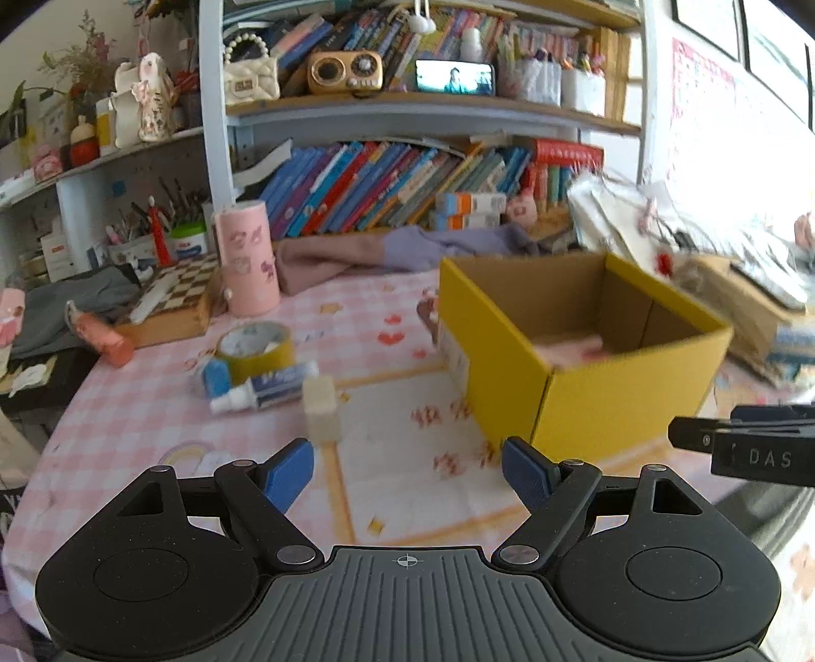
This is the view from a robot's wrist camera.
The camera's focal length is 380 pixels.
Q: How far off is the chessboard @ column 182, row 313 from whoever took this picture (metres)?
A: approx. 0.47 metres
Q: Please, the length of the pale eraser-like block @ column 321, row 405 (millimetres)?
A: approx. 61 millimetres
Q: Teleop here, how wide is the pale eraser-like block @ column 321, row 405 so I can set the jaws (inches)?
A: approx. 1 inch
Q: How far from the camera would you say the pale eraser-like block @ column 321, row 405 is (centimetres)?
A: approx. 31 centimetres
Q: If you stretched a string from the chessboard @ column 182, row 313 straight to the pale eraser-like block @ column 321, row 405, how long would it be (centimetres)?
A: approx. 31 centimetres
